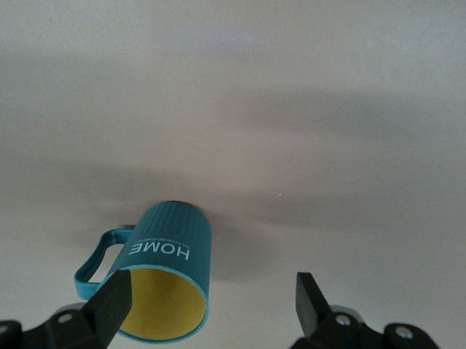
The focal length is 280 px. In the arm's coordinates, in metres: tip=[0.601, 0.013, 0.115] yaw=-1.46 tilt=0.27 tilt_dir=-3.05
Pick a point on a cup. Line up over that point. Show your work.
Cup: at (165, 251)
Where the gripper would land: (222, 191)
Gap right in the image ≈ -0.041 m
Gap up in the image ≈ -0.012 m
Image right, in the arm's axes = (cos(yaw), sin(yaw)) = (cos(-1.46), sin(-1.46)) = (0.111, -0.994)
Image up, in the arm's axes = (-sin(yaw), cos(yaw)) = (0.994, 0.111)
Move = gap right × image right + gap up × image up = -0.041 × (0.111, -0.994) + (-0.012) × (0.994, 0.111) = (-0.016, 0.039) m
Target = tip + move = (0.601, 0.013) + (-0.016, 0.039) = (0.585, 0.052) m
Length of the move = √((-0.016)² + 0.039²) = 0.042 m
Already lined up (within 0.02 m)? 0.042 ≥ 0.02, so no
